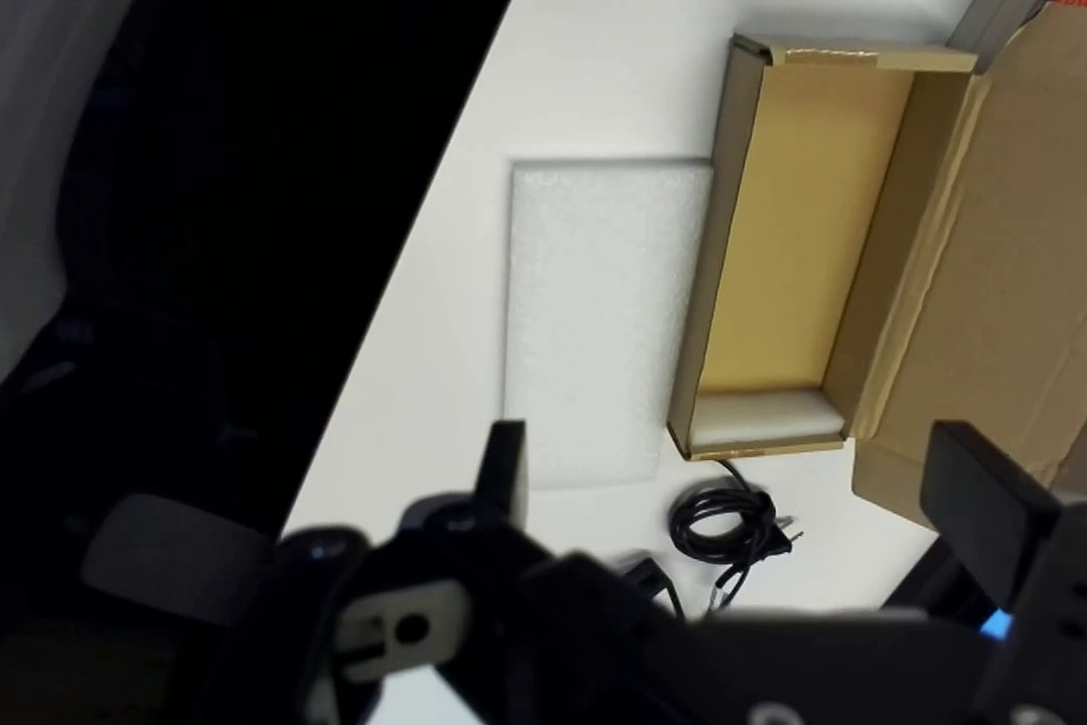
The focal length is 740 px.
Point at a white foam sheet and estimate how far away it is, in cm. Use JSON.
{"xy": [608, 214], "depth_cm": 43.1}
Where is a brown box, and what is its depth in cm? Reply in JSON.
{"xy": [979, 270], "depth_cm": 43.0}
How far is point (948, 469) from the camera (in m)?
0.148
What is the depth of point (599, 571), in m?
0.095
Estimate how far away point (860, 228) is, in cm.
47.8
